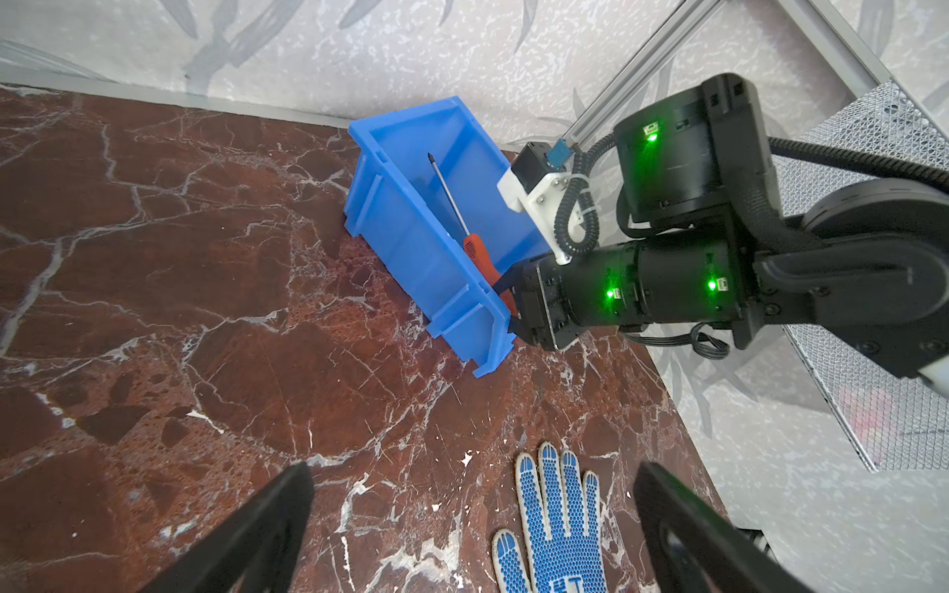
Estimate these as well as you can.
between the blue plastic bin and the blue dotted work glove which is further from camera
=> the blue dotted work glove
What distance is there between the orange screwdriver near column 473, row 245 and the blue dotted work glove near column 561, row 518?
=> 28.9 centimetres
